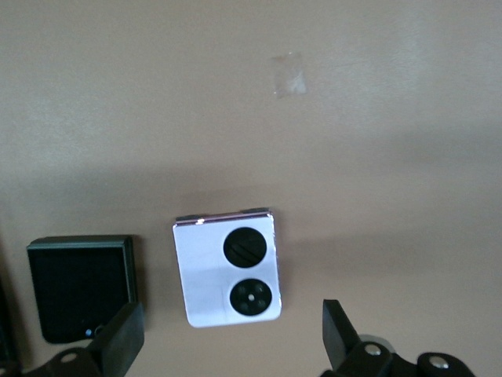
Q1. To find the small black flip phone at column 79, row 287 in a copy of this photo rotated 180 degrees, should you look on the right or left?
A1. right

Q2. If the small black flip phone at column 79, row 287 were stacked directly on top of the pale-lilac flip phone at column 227, row 268, which way would the small black flip phone at column 79, row 287 have to shift sideways in the image: right or left?
A2. right

